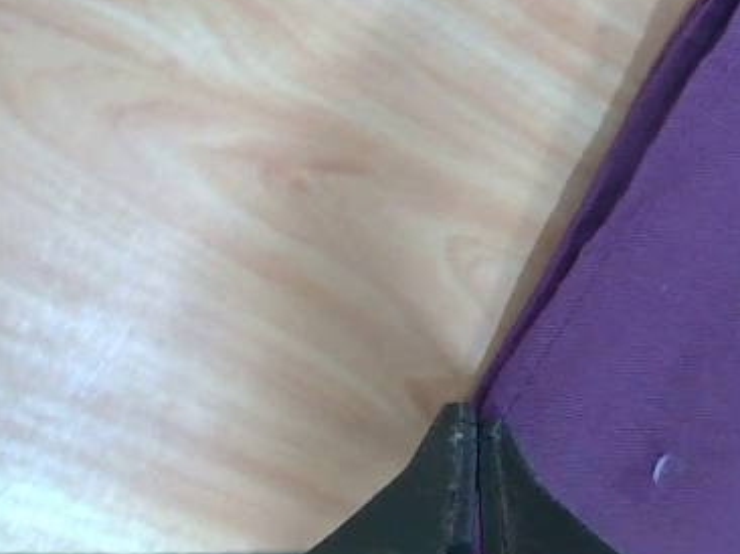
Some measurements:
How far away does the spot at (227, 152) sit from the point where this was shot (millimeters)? That's 138 mm.
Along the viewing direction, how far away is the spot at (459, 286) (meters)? The depth is 0.145 m.
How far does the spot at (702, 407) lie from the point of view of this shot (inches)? 5.9 in or so.
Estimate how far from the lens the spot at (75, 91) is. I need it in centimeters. It's roughly 13.4 cm from the lens.
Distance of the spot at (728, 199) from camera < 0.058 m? no
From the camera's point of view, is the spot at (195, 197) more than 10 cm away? yes
